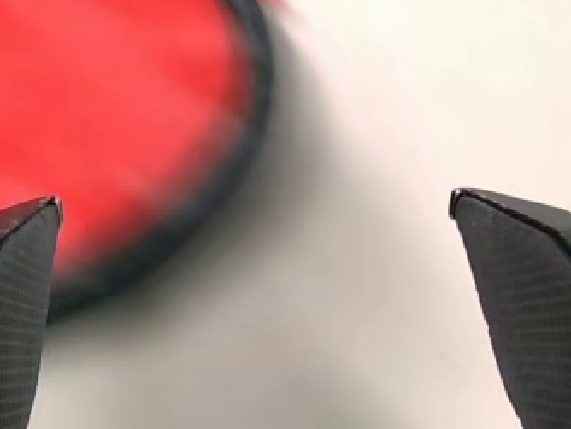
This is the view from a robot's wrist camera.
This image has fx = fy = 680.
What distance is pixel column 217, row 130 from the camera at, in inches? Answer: 8.3 in
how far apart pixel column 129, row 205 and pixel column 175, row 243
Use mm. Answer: 18 mm
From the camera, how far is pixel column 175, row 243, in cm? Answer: 18.9 cm
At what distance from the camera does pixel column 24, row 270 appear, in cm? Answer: 8.2 cm
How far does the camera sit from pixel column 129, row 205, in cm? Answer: 19.1 cm
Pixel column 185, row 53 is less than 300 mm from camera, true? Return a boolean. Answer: true
